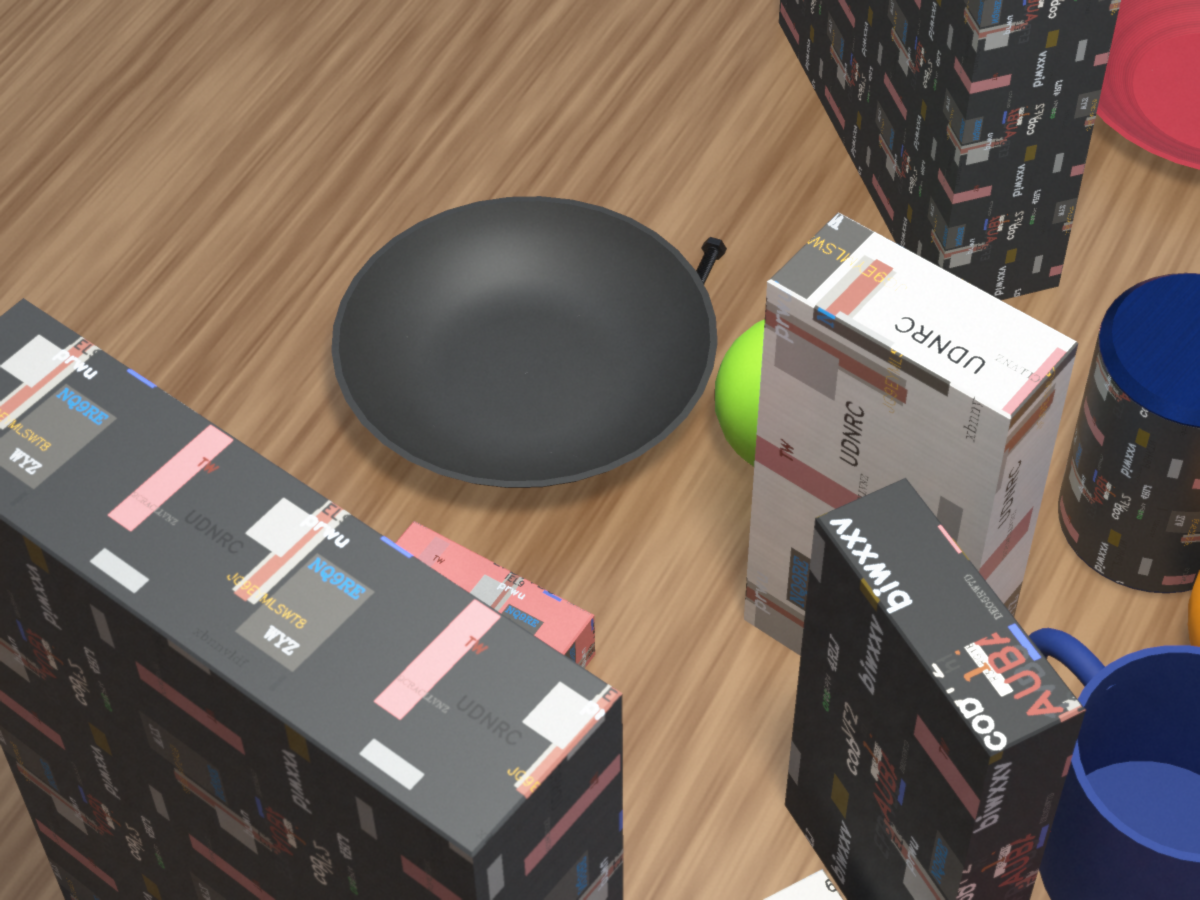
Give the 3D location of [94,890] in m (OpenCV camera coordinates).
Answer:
(-0.170, 0.148, 0.769)

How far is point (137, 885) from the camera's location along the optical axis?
72.8cm

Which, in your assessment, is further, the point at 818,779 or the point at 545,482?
the point at 545,482

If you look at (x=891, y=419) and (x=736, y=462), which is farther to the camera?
(x=736, y=462)

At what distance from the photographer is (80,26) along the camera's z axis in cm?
110.0

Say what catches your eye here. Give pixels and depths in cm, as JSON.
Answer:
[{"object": "bolt", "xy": [710, 256], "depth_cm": 99.2}, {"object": "bowl", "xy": [524, 341], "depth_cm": 96.8}]

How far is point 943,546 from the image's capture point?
68.7 centimetres

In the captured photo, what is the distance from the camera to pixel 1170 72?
3.500 feet

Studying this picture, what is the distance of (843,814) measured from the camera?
0.78m

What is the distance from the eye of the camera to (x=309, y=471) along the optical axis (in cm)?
93.1

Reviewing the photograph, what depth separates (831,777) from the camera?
0.77 meters

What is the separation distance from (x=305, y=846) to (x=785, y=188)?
0.52 metres

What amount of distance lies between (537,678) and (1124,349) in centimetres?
35.5

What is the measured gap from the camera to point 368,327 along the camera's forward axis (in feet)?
3.13

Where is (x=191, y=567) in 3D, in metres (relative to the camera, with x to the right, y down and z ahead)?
(-0.101, 0.029, 0.566)

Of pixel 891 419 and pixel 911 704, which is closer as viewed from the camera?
pixel 911 704

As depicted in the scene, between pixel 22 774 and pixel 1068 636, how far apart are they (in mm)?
356

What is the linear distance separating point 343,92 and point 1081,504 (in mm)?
406
